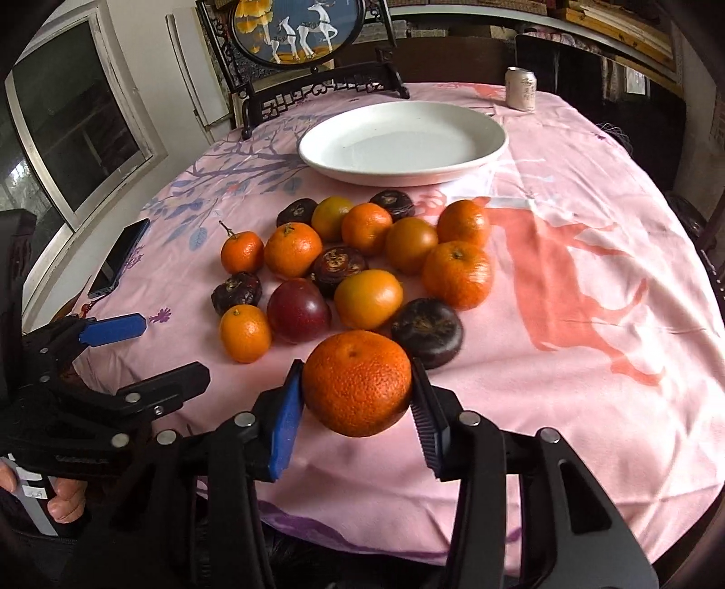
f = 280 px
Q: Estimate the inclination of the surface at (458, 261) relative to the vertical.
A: Around 80°.
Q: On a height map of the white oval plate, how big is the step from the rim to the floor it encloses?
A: Around 2.8 centimeters.
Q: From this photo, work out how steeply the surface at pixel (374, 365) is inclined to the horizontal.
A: Around 18°.
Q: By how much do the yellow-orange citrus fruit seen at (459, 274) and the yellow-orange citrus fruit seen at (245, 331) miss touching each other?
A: Around 9.5 centimeters.
